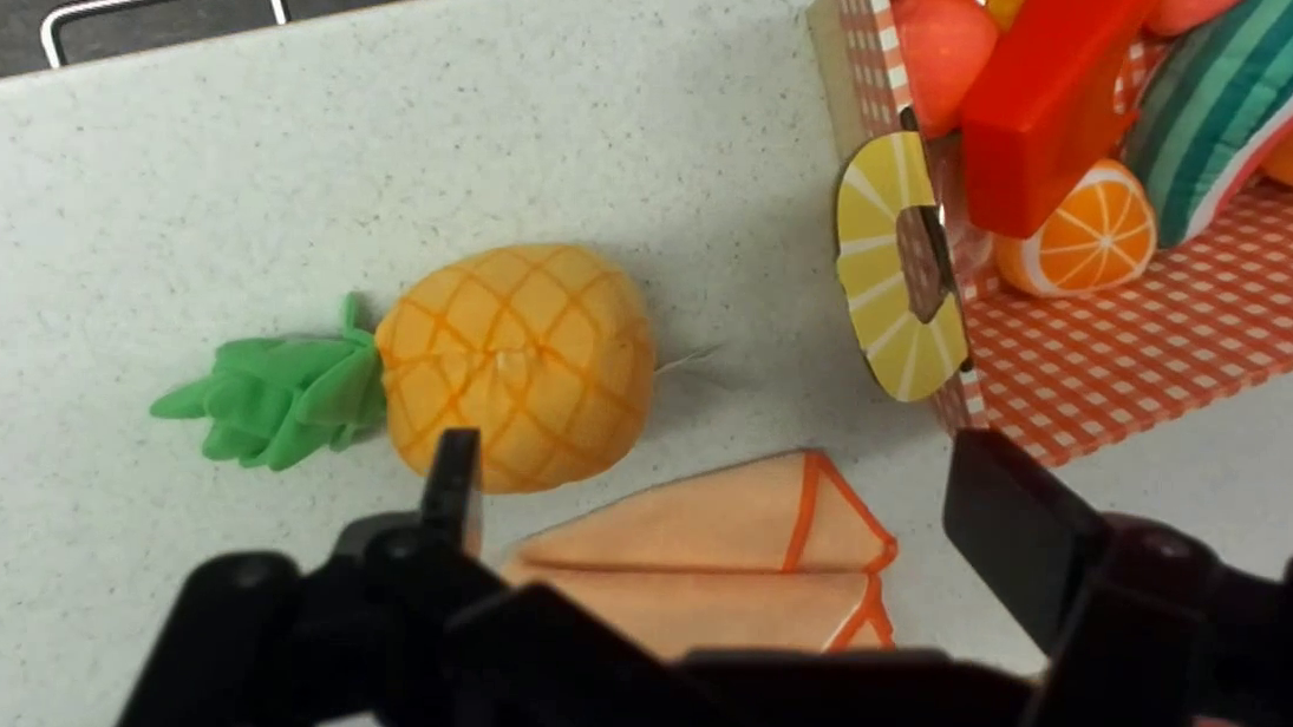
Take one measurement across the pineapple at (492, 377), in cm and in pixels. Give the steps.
True size ≈ 16.3 cm
Edges: (216, 459), (648, 331)
Size in pixels = √((648 − 216)² + (459 − 331)²) = 451 px
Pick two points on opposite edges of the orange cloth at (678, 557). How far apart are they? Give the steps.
True size ≈ 17.8 cm
Edges: (506, 565), (896, 547)
Size in pixels = √((896 − 506)² + (565 − 547)²) = 390 px
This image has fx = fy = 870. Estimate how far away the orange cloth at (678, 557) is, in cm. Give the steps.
Depth = focal length × true size ÷ size in pixels = 870 × 17.8 ÷ 390 = 39.7 cm
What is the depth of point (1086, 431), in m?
0.286
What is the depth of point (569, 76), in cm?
31.9
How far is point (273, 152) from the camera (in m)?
0.308
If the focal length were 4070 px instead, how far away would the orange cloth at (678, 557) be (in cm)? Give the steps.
Depth = focal length × true size ÷ size in pixels = 4070 × 17.8 ÷ 390 = 185.8 cm
